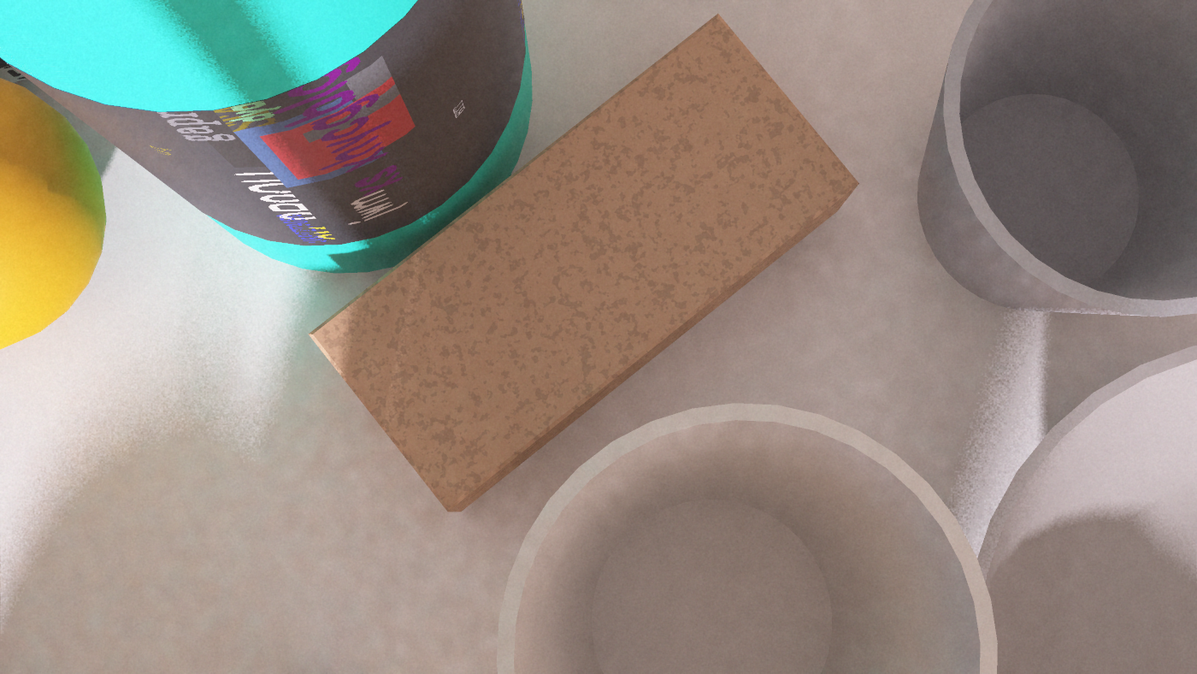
From where the picture was taken, the box seen at (x=585, y=264) is about 13.8 inches away.
From where the picture was taken, the surface at (x=781, y=494) is about 13.7 inches away.
From where the picture was taken, the surface at (x=652, y=505) is about 14.2 inches away.
From where the picture was taken, the surface at (x=734, y=149) is about 13.9 inches away.
From where the picture was taken, the surface at (x=107, y=147) is about 15.3 inches away.
From where the picture was taken, the surface at (x=1089, y=404) is about 13.7 inches away.
The image puts the surface at (x=255, y=77) at a depth of 8.7 inches.
